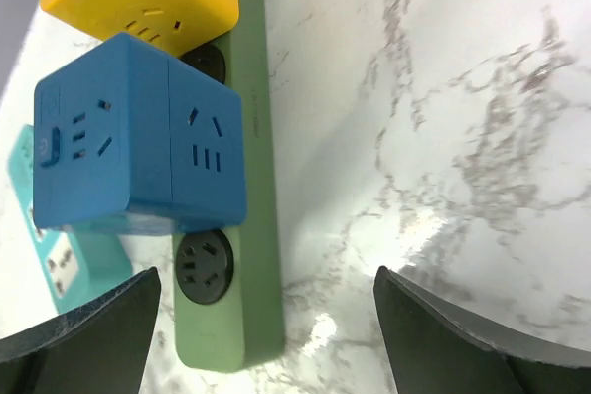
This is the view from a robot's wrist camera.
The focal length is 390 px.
Where would you grab the blue cube plug at [139, 146], its right or left side, to pull it out toward the nearest side edge of the image?
A) left B) right
A)
If one arm comes in from the left edge of the photo and another from the right, which arm is nearer to the yellow plug at [177, 19], left or right?
A) right B) left
B)
Moving a pointer rightward across the image, is the green power strip at [234, 333] reached after the blue cube plug at [139, 146]?
A) no B) yes
B)
Measuring sideways from the yellow plug at [177, 19], which edge of the frame, right or left, could a ruler reach only in the longest distance?
A) left B) right
B)
Cropping in from just one edge, from which edge, bottom or top, would the green power strip at [234, 333] survive longer than the blue cube plug at [139, 146]?
A) bottom B) top
B)
